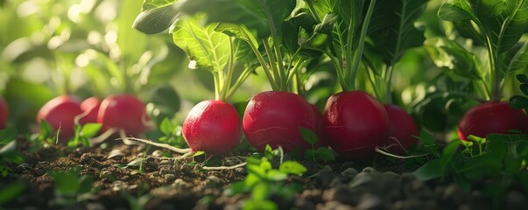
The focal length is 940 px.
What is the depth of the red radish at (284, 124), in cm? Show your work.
Edge pixels: (242, 121), (321, 121)
Real span ≈ 4.1 cm
Span in the image = 321 − 242 = 79 px
Depth = focal length × real span ÷ span in the image = 940 × 4.1 ÷ 79 = 48.8 cm
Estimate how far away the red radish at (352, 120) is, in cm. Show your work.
Edge pixels: (356, 90), (356, 158)
Real span ≈ 3.6 cm
Span in the image = 158 − 90 = 68 px
Depth = focal length × real span ÷ span in the image = 940 × 3.6 ÷ 68 = 49.8 cm
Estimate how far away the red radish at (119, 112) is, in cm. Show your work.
Edge pixels: (97, 117), (148, 117)
Real span ≈ 3.4 cm
Span in the image = 148 − 97 = 51 px
Depth = focal length × real span ÷ span in the image = 940 × 3.4 ÷ 51 = 62.7 cm
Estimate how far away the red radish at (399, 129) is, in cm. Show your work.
Edge pixels: (398, 106), (398, 154)
Real span ≈ 2.7 cm
Span in the image = 154 − 106 = 48 px
Depth = focal length × real span ÷ span in the image = 940 × 2.7 ÷ 48 = 52.9 cm
